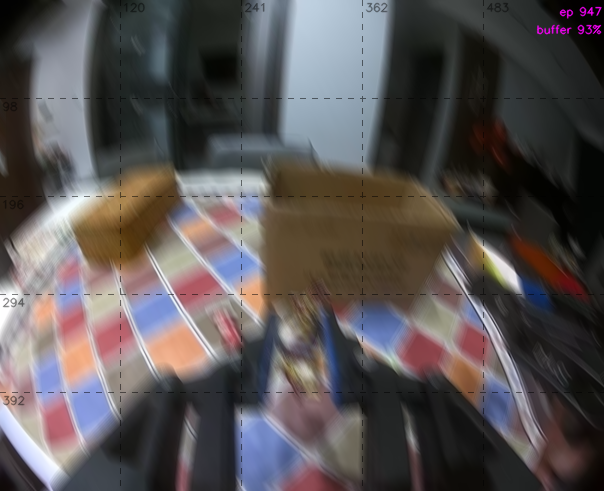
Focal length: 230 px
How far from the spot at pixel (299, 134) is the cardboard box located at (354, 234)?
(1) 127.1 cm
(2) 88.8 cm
(1)

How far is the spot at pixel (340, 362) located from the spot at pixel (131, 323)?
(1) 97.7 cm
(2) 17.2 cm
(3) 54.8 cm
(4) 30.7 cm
(4)

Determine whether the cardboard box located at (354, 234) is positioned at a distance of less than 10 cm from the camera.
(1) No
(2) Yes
(1)

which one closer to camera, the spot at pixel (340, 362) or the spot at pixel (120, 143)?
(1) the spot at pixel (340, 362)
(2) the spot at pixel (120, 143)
(1)

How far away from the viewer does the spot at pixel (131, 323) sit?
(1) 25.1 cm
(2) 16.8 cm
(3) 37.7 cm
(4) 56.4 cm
(1)

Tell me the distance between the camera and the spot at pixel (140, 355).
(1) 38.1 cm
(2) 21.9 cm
(2)

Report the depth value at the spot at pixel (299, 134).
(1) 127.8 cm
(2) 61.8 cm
(1)

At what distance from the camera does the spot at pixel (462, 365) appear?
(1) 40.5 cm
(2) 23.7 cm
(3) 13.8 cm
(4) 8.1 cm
(2)

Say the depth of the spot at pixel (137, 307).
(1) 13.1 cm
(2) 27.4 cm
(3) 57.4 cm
(2)

